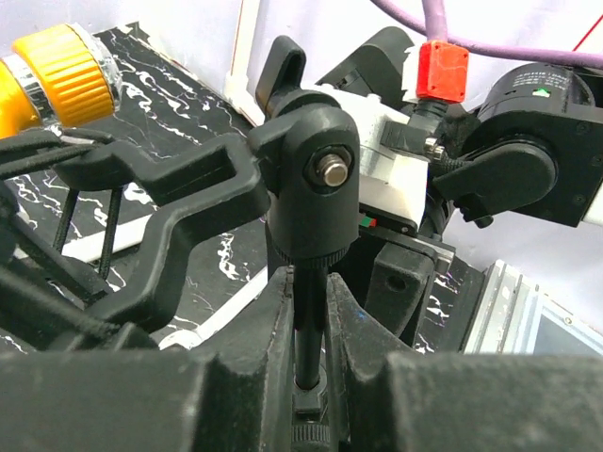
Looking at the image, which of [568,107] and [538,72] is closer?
[568,107]

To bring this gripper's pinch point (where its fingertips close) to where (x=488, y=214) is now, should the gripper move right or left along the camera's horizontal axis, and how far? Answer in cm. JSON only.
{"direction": "right", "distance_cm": 9.6}

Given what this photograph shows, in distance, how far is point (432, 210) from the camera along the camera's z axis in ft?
0.703

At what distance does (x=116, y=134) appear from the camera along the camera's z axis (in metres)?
0.562

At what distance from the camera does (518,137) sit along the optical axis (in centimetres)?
18.5

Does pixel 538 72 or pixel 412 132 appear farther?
pixel 538 72

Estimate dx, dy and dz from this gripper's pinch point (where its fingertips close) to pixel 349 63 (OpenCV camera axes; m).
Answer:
(0.022, -0.105, 0.067)

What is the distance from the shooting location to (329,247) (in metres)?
0.109

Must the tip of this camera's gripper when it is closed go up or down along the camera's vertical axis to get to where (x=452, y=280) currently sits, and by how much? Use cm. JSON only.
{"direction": "down", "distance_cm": 5.9}

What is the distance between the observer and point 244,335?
8.5 cm

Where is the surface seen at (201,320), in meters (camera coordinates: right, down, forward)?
(-0.107, 0.102, 0.439)

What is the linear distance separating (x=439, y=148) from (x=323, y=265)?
0.062 m

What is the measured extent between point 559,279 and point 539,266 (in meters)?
0.032

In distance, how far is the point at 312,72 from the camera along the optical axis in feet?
1.962

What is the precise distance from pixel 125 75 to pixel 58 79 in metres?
0.535

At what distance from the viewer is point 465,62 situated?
0.141 meters

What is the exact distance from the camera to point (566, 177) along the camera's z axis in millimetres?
186

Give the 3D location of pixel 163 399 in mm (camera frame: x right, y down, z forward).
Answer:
(-11, 13, 32)

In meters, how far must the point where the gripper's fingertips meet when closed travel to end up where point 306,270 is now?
0.034

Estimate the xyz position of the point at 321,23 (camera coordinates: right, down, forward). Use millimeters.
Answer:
(28, -272, 544)

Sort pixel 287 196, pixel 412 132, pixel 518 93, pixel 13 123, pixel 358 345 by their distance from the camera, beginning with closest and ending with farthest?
pixel 358 345, pixel 287 196, pixel 412 132, pixel 13 123, pixel 518 93

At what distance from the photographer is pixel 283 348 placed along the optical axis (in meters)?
0.085

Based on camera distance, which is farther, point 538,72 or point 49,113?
point 538,72

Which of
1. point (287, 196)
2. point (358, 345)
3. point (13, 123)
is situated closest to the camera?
point (358, 345)

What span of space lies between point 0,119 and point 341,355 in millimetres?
160

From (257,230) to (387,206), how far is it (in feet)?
1.199

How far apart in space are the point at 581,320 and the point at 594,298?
1.85 inches
